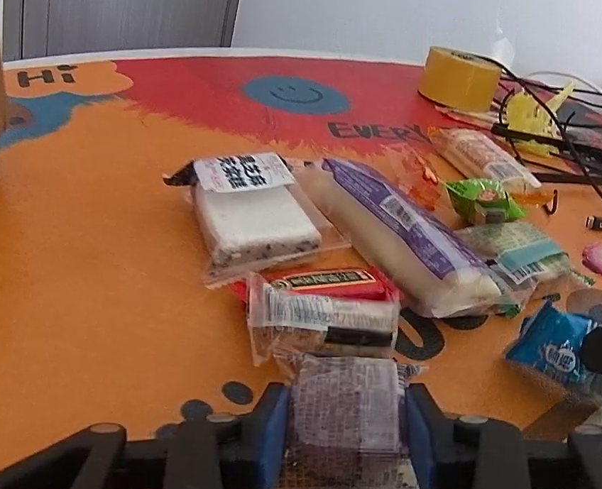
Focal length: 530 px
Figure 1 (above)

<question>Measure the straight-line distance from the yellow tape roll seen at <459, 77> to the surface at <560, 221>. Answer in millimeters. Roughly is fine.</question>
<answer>205 mm</answer>
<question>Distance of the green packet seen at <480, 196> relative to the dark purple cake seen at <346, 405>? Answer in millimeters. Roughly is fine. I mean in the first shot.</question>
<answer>206 mm</answer>
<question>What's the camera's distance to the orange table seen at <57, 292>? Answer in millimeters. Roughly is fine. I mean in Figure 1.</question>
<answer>213 mm</answer>
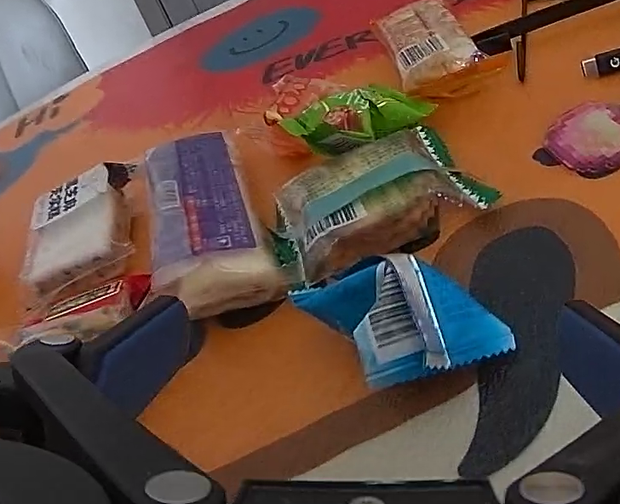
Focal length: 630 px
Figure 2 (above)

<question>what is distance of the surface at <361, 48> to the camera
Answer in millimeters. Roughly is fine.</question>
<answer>378 mm</answer>
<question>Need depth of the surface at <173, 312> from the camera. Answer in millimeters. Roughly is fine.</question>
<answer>131 mm</answer>
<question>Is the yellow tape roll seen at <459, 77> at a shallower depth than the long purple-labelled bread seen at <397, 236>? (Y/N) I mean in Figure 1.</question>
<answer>N</answer>
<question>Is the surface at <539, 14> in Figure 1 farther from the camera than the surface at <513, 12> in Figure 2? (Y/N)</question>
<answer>Y</answer>
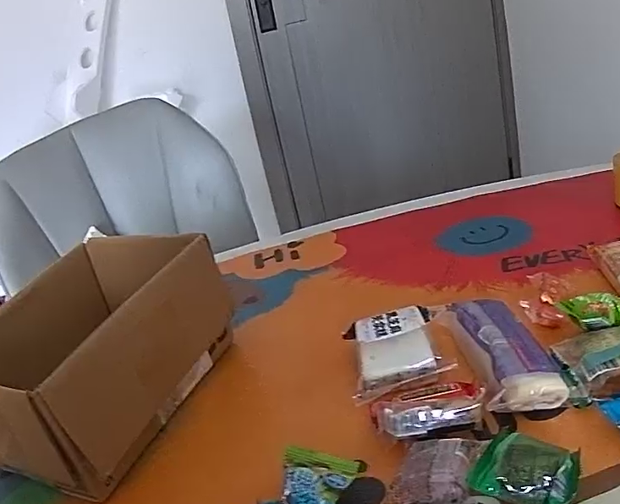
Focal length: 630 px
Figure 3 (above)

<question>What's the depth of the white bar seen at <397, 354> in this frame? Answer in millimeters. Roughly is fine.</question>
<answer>429 mm</answer>
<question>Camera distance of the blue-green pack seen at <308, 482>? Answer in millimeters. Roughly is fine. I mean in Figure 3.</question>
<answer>334 mm</answer>
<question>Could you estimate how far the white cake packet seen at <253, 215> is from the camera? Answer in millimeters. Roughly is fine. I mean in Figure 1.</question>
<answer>247 mm</answer>
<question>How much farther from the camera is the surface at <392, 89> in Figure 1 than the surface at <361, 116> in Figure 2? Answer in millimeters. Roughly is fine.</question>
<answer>252 mm</answer>
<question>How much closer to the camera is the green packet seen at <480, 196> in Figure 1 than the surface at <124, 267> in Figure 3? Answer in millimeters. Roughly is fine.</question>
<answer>263 mm</answer>
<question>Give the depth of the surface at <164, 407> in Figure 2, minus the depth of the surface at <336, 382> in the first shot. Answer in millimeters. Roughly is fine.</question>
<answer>83 mm</answer>
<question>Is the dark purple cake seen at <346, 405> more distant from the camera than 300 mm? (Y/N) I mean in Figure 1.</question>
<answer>N</answer>
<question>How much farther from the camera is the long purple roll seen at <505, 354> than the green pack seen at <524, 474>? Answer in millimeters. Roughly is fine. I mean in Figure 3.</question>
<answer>90 mm</answer>
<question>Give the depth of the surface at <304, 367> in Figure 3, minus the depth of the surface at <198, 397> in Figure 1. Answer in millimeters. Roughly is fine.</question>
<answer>298 mm</answer>
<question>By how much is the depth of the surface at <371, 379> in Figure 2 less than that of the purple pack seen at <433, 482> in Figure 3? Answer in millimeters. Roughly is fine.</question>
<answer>133 mm</answer>
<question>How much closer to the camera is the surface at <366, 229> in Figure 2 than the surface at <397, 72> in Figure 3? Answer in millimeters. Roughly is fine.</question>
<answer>1839 mm</answer>
